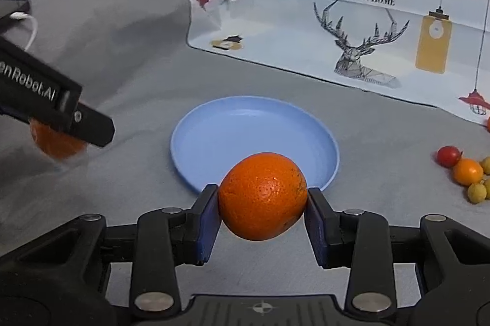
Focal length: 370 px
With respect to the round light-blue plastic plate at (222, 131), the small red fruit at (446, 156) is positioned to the right in the frame.
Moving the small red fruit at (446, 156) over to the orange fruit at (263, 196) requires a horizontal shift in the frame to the left.
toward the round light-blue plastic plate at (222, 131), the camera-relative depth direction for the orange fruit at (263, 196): farther
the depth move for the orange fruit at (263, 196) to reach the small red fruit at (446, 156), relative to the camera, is farther
